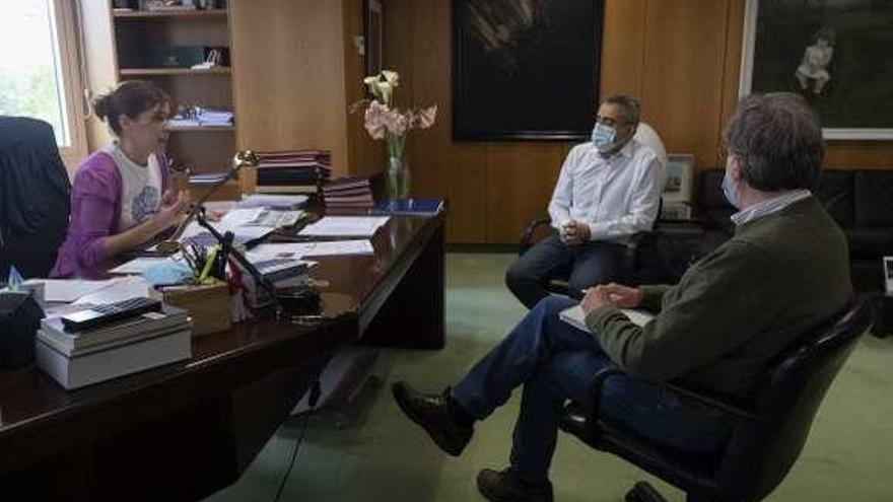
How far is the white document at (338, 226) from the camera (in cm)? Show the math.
Endpoints: (297, 234), (389, 216)
Physical span: about 31.7 cm
Span in the image = sqrt((389 - 297)^2 + (234 - 216)^2) = 94 px
Focal length: about 710 px
Distance from the camera = focal length * physical span / span in the image = 710 * 31.7 / 94 = 239.4 cm
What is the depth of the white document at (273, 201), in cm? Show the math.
Endpoints: (239, 201), (307, 202)
Physical span: about 26.7 cm
Span in the image = sqrt((307 - 239)^2 + (202 - 201)^2) = 68 px
Distance from the camera = focal length * physical span / span in the image = 710 * 26.7 / 68 = 278.8 cm
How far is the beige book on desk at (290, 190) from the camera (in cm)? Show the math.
Endpoints: (255, 190), (318, 189)
Physical span: about 26.4 cm
Span in the image = sqrt((318 - 255)^2 + (190 - 189)^2) = 63 px
Distance from the camera = focal length * physical span / span in the image = 710 * 26.4 / 63 = 297.5 cm
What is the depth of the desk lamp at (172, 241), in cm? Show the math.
Endpoints: (253, 151), (158, 252)
Physical span: about 37.1 cm
Span in the image = sqrt((253 - 158)^2 + (252 - 151)^2) = 139 px
Distance from the camera = focal length * physical span / span in the image = 710 * 37.1 / 139 = 189.5 cm
